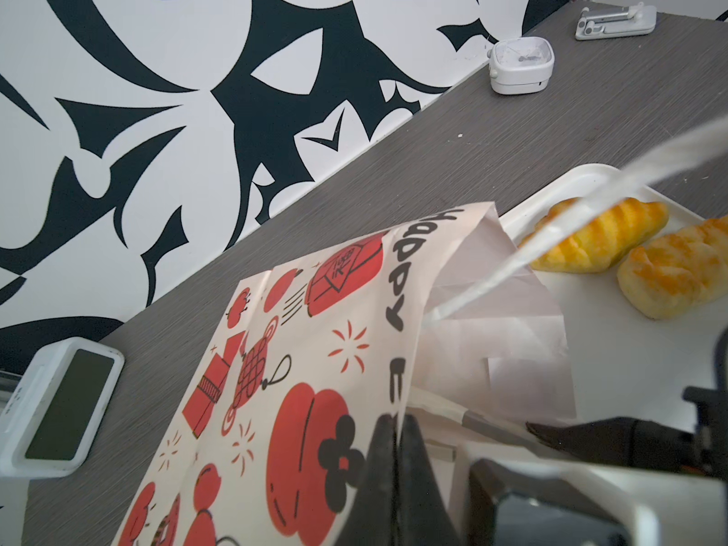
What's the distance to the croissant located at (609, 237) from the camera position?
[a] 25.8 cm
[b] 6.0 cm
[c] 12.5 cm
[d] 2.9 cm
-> [a] 25.8 cm
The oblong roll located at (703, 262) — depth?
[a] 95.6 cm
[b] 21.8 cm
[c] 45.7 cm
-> [b] 21.8 cm
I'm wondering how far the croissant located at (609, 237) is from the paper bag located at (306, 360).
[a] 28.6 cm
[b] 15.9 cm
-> [a] 28.6 cm
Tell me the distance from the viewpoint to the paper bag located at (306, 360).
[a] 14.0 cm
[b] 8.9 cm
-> [a] 14.0 cm
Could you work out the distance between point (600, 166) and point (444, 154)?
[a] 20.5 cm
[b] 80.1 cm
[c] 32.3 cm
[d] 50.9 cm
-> [a] 20.5 cm
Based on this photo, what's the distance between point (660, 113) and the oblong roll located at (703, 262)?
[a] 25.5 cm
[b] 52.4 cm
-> [a] 25.5 cm
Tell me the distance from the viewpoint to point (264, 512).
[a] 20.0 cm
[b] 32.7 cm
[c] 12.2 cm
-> [c] 12.2 cm
